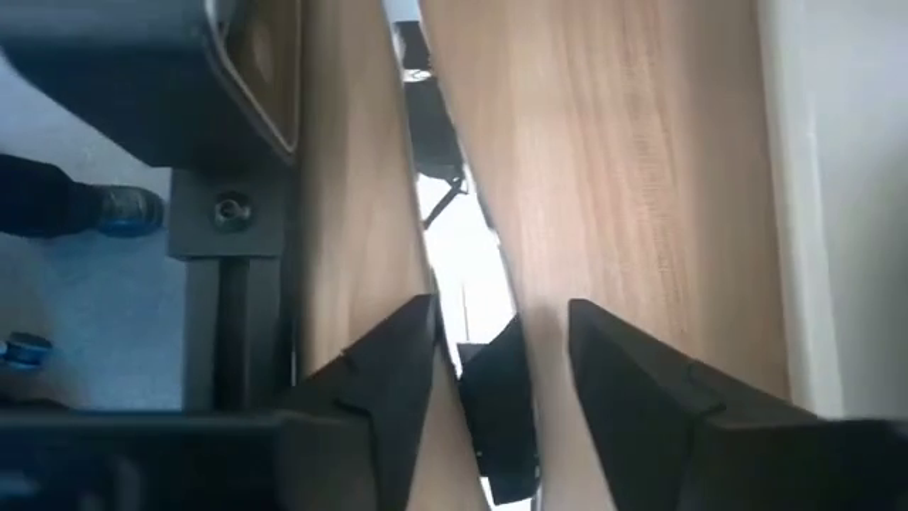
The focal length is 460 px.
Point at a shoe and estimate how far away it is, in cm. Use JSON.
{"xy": [131, 205], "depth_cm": 10.3}
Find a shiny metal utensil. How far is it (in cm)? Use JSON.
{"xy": [484, 334], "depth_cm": 11.1}
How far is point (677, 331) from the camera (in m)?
0.12
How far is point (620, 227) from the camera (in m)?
0.12
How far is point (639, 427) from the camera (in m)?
0.07
